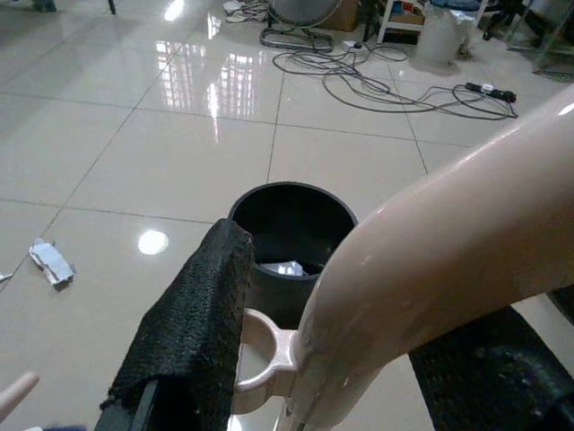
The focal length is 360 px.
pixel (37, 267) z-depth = 82 centimeters
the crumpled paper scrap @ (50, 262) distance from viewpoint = 83 centimeters
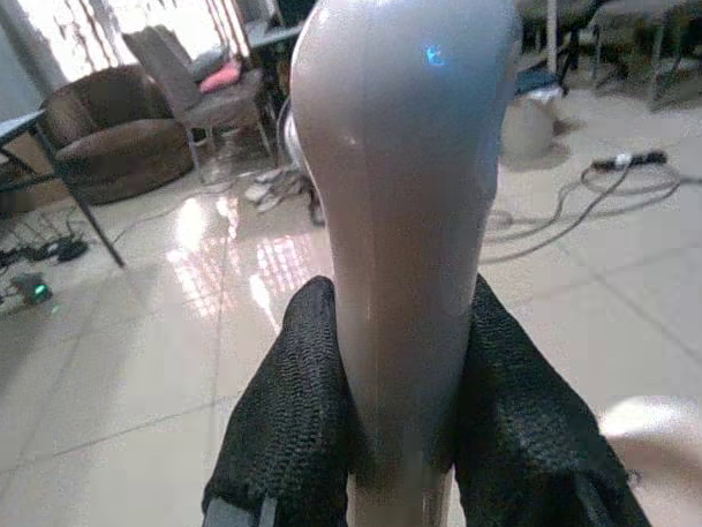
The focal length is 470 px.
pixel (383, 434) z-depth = 7 centimeters
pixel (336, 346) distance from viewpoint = 7 centimeters
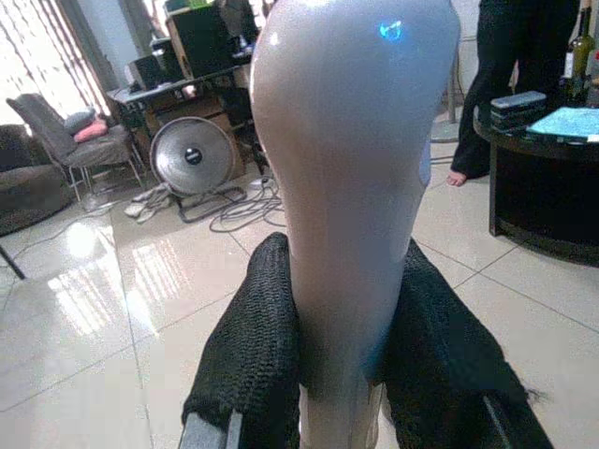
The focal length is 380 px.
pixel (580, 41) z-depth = 113 centimeters
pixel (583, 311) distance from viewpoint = 100 centimeters
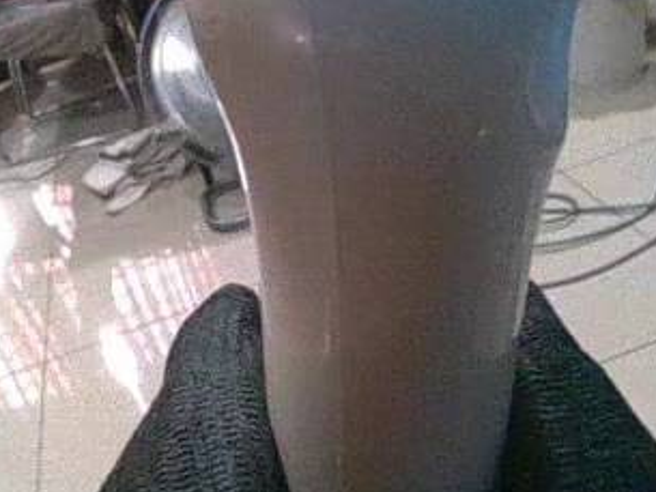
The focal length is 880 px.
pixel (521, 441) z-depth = 7 centimeters
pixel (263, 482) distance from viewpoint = 6 centimeters
